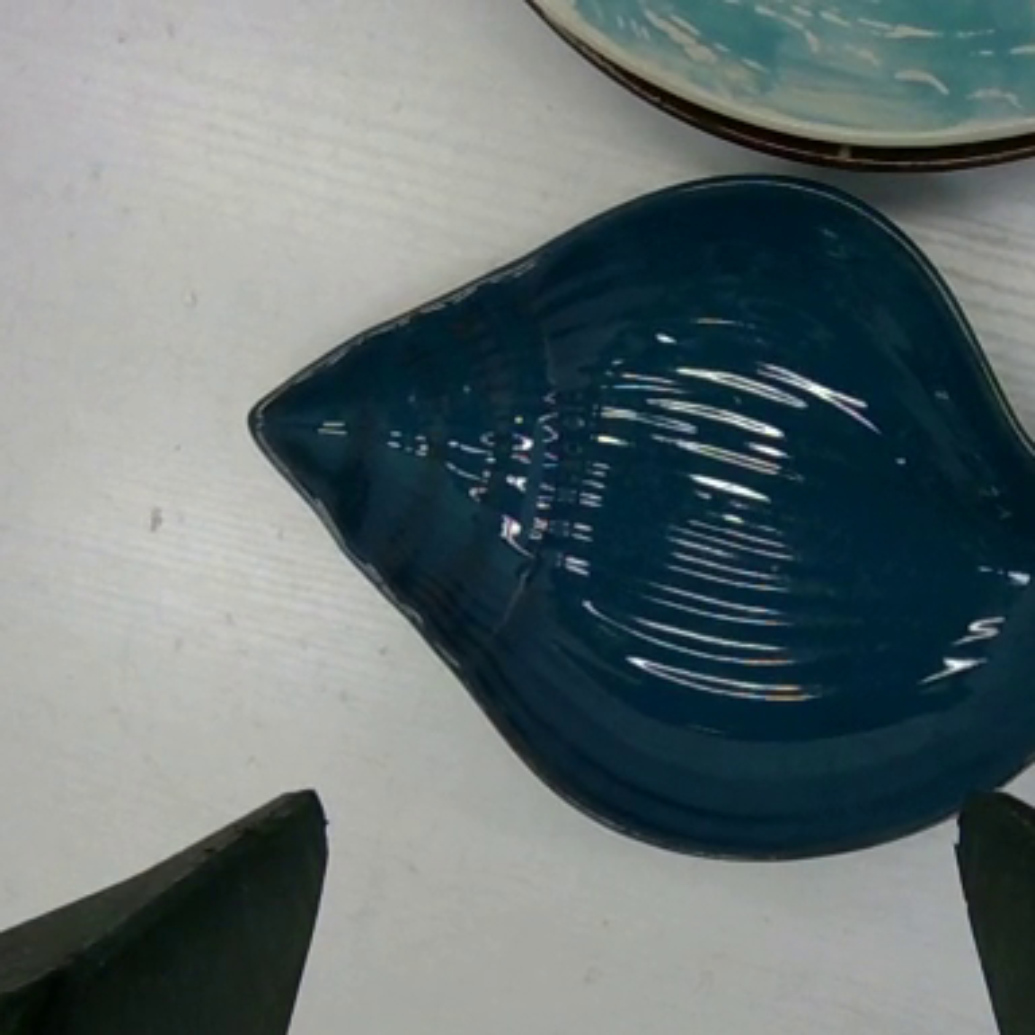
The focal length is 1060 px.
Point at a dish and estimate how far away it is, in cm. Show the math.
Location: (718, 513)
Edges: (488, 717), (962, 312)
Size in the image = √((962 - 488)² + (717 - 312)²) = 623 px
Actual size ≈ 14.7 cm
Distance = focal length × actual size / size in the image = 1060 × 14.7 / 623 = 25.0 cm
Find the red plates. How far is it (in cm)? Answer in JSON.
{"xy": [933, 68], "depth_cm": 19.5}
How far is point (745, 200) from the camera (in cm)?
23.2
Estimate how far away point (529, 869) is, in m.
0.318
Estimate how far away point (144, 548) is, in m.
0.313
